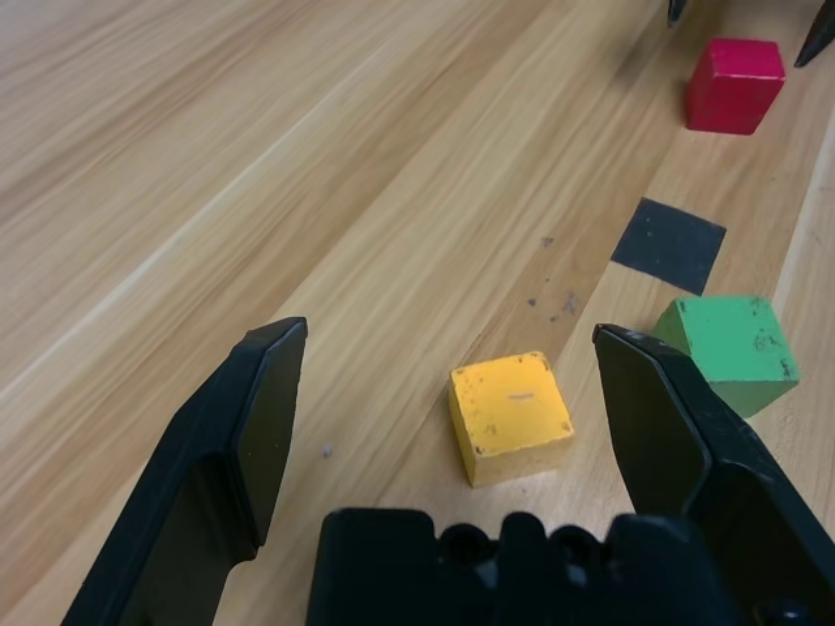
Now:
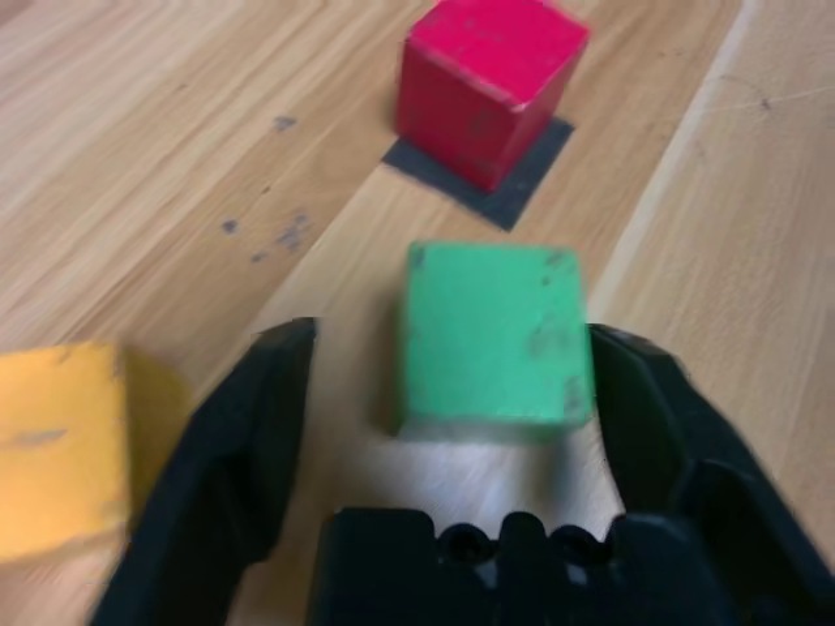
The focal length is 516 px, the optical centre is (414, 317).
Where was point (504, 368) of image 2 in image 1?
[744, 356]
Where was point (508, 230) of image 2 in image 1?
[699, 294]
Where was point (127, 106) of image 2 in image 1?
[453, 238]
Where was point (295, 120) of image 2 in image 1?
[553, 239]
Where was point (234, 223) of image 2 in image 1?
[534, 300]
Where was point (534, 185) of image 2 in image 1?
[709, 267]
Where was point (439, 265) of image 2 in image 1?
[694, 308]
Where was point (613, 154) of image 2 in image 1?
[756, 244]
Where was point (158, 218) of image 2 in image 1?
[490, 300]
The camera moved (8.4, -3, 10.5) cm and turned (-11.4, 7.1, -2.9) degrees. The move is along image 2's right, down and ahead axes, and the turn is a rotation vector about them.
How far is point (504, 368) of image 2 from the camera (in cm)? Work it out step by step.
Match in image 1: (744, 356)
Lens distortion: small
Corrected for the turn = (744, 356) rotated by (11.4, -7.1, 2.9) degrees = (661, 268)
Shift in x = 661 - 504 = 157 px
Pixels from centre = 661 - 414 = 247 px
Depth = (focal length * move right - pixels from centre * move ahead) / shift = (516 * 8.4 - 247 * 10.5) / 157 = (4334.4 - 2593.5) / 157 = 1740.9 / 157 = 11.1 cm
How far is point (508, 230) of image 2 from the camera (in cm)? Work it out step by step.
Match in image 1: (699, 294)
Lens distortion: small
Corrected for the turn = (699, 294) rotated by (11.4, -7.1, 2.9) degrees = (630, 206)
Shift in x = 630 - 508 = 122 px
Pixels from centre = 630 - 414 = 216 px
Depth = (focal length * move right - pixels from centre * move ahead) / shift = (516 * 8.4 - 216 * 10.5) / 122 = (4334.4 - 2268) / 122 = 2066.4 / 122 = 16.9 cm
